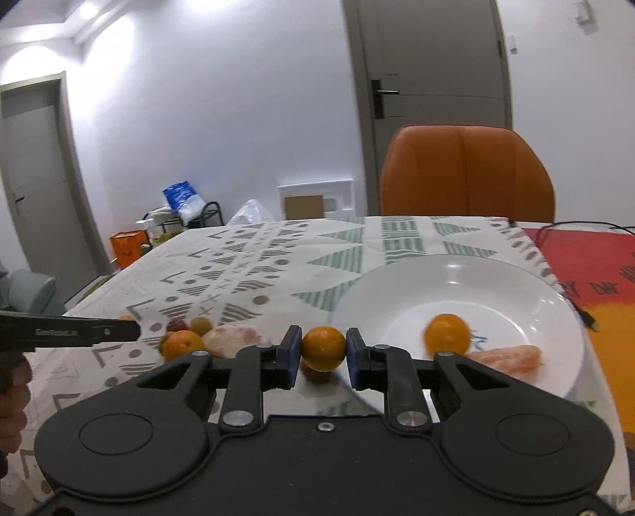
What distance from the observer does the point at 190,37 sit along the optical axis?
4.656 ft

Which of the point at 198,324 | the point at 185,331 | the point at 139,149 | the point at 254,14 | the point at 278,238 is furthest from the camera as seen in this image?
the point at 139,149

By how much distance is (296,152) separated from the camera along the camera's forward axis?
170.3 cm

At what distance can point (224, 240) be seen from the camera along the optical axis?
531 millimetres

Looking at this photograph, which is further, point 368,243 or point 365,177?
point 365,177

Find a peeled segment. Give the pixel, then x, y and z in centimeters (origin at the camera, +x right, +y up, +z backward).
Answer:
[507, 359], at (12.9, -6.9, -17.4)

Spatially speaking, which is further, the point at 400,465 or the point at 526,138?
the point at 526,138

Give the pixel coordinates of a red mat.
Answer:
[587,253]

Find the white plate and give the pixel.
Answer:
[516, 286]

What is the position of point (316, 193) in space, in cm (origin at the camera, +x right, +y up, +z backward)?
(-5.7, 40.8, -175.6)

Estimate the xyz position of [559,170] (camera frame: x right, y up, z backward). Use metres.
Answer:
(0.986, 0.384, -0.917)

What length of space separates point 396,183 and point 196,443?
68.6 centimetres

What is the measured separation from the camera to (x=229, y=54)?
4.800ft

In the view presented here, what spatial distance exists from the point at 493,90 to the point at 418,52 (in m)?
0.467

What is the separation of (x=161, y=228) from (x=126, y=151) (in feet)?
2.495

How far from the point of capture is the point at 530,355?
0.171m

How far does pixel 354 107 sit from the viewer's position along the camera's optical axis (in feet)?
4.951

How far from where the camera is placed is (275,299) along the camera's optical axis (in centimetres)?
32.6

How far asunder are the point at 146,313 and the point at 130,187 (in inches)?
92.42

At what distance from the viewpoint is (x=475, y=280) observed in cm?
27.0
